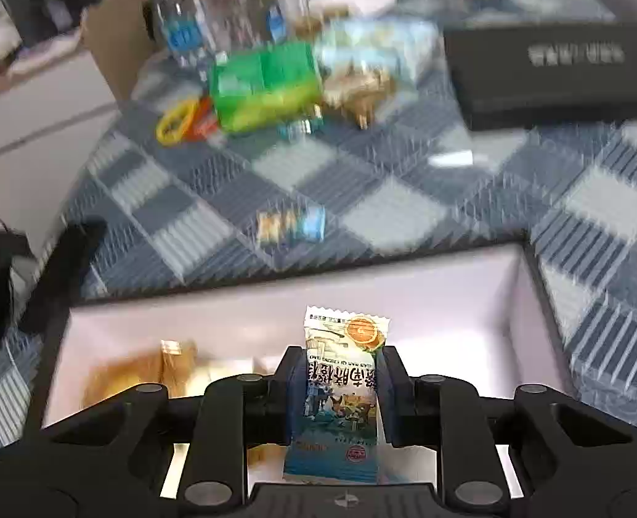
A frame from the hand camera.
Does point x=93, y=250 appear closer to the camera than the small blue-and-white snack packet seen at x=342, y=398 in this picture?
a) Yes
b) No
b) No
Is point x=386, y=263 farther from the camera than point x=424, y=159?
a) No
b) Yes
a) No
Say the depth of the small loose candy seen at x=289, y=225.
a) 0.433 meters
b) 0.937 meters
a) 0.433 meters
